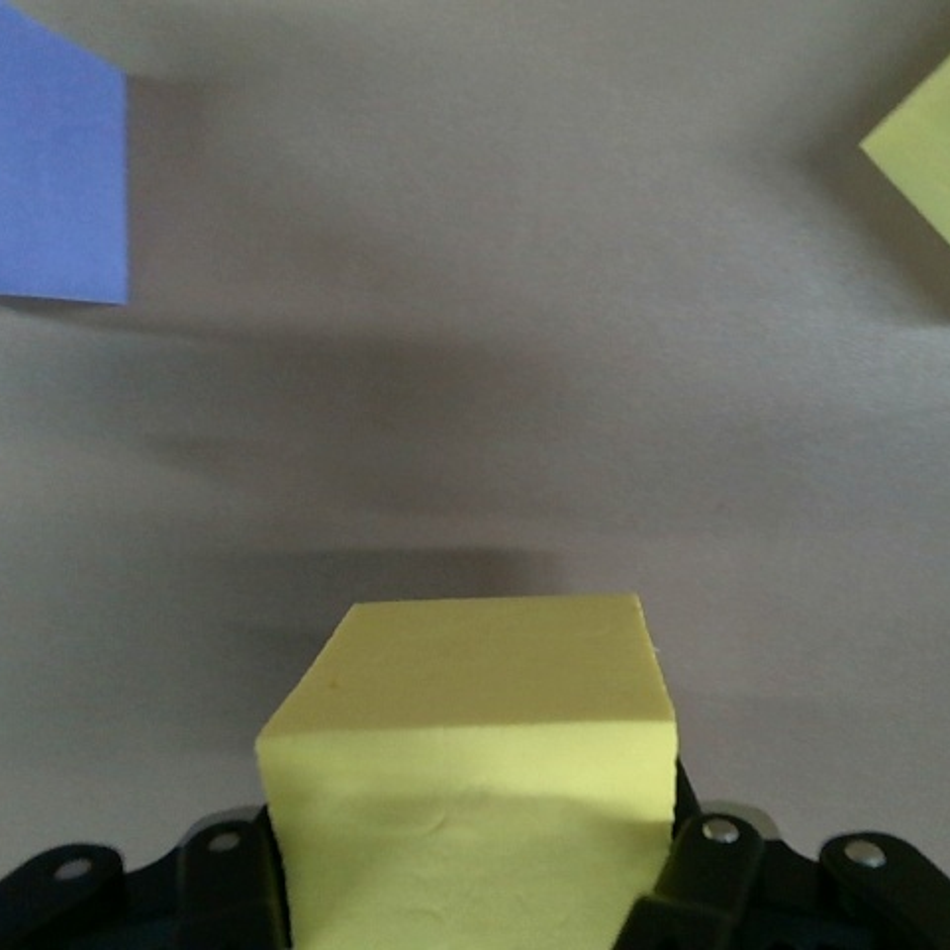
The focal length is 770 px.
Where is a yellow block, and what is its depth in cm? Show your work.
Pixel: (470, 757)
Endpoints: (262, 772), (673, 772)
Span in the image = 673 − 262 = 411 px
Physical span ≈ 6.0 cm
Distance from the camera = focal length × physical span ÷ span in the image = 770 × 6.0 ÷ 411 = 11.2 cm
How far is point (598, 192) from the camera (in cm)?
19.8
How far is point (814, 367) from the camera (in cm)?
20.2
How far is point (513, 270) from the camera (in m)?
0.20
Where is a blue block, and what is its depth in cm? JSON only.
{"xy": [12, 109], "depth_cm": 16.1}
